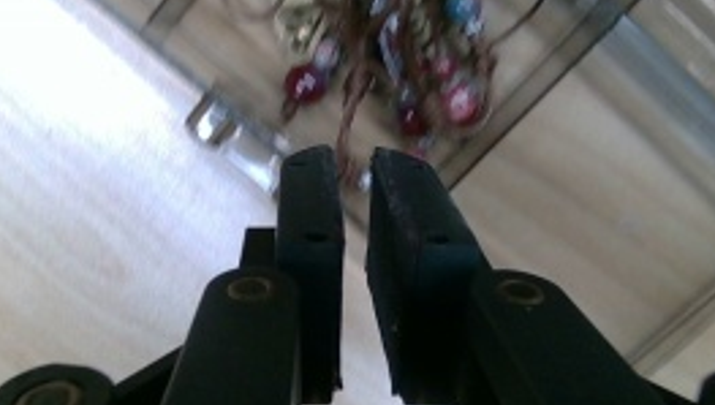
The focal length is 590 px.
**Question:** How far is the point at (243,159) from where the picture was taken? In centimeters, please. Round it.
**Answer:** 15 cm.

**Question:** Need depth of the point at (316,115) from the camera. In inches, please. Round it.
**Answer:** 6 in.

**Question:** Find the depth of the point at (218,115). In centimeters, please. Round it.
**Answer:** 13 cm.

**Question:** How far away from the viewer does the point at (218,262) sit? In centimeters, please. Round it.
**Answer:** 15 cm.

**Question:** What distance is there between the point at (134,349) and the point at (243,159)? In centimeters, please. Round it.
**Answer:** 6 cm.

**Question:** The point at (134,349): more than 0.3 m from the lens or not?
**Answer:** No.

